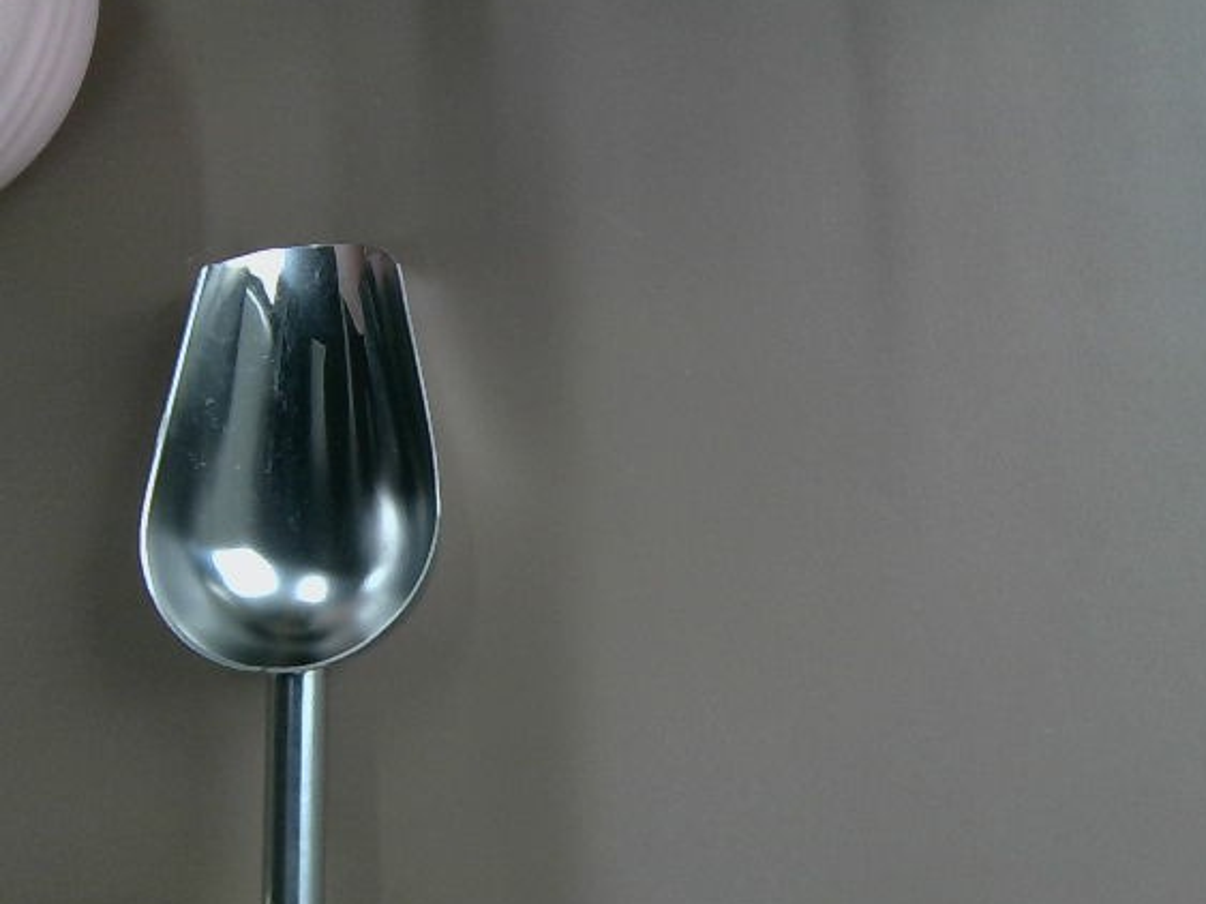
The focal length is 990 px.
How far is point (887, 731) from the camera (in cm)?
35.4
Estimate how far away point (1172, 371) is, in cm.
35.0
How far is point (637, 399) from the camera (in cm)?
35.6
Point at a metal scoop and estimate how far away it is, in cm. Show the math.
Position in the image: (292, 485)
Endpoints: (145, 569), (390, 621)
Size in pixels = sqrt((390 - 145)^2 + (621 - 569)^2) = 250 px
Real size ≈ 7.9 cm
Distance = focal length * real size / size in pixels = 990 * 7.9 / 250 = 31.3 cm
